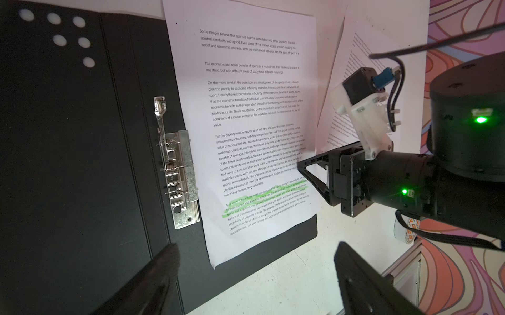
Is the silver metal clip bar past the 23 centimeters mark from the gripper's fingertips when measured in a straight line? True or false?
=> False
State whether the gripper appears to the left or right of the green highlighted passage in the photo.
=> right
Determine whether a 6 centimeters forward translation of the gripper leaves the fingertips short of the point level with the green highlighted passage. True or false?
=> True
